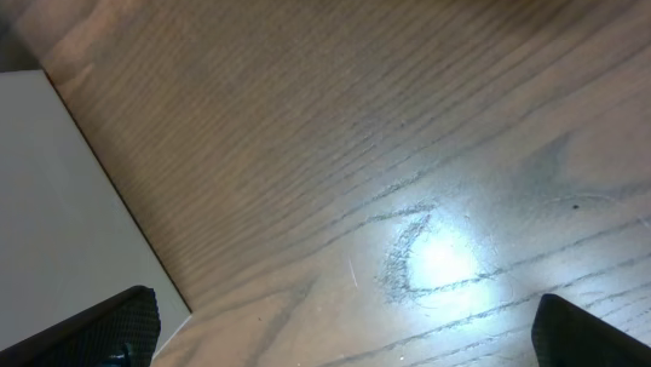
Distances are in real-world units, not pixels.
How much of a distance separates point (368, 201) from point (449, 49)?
0.290ft

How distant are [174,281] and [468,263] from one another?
7.67 inches

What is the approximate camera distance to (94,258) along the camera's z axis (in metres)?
0.232

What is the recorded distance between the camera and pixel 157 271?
10.53 inches

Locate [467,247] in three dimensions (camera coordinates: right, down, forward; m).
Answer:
(0.078, 0.035, 0.211)

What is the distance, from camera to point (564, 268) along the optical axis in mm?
201

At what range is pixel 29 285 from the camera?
0.197m

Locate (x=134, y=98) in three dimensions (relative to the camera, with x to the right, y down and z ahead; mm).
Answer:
(-112, -50, 234)

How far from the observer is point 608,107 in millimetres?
170

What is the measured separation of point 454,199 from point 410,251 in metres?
0.039

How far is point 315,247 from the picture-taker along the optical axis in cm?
23.6

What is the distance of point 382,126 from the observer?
201 mm

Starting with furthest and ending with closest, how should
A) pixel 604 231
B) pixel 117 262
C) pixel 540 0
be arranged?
pixel 117 262, pixel 604 231, pixel 540 0

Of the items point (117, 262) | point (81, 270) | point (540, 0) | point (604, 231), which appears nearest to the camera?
point (540, 0)

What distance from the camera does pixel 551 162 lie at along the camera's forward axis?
185 millimetres

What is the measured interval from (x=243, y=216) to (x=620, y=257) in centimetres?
20.5

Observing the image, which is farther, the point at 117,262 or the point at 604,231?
the point at 117,262

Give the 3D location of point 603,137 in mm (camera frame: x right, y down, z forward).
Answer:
(129, -21, 175)

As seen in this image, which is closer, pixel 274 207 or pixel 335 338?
pixel 274 207

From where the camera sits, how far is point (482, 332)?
226 millimetres

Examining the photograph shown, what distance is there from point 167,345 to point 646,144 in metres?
0.326

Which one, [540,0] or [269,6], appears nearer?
[540,0]

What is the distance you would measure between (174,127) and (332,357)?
17.8 cm
